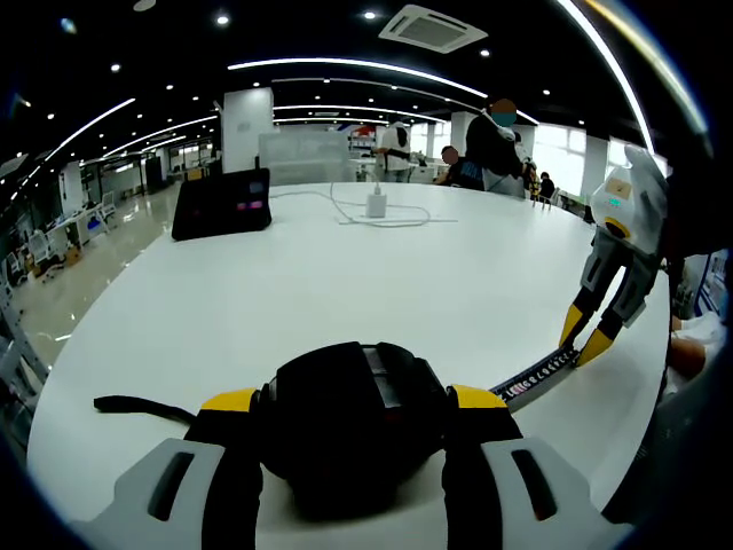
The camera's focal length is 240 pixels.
What's the depth of the spot at pixel (370, 102) in this frame?
=> 506.6 centimeters.
Where in the image do you see the black tape measure case, and how far from the camera (in cm)? Not visible? Then just say None.
=> (348, 407), 7.2 centimeters
How far is the spot at pixel (213, 405) from me, looking through this camera?
=> 7.4 centimeters.
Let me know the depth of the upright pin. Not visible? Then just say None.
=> None
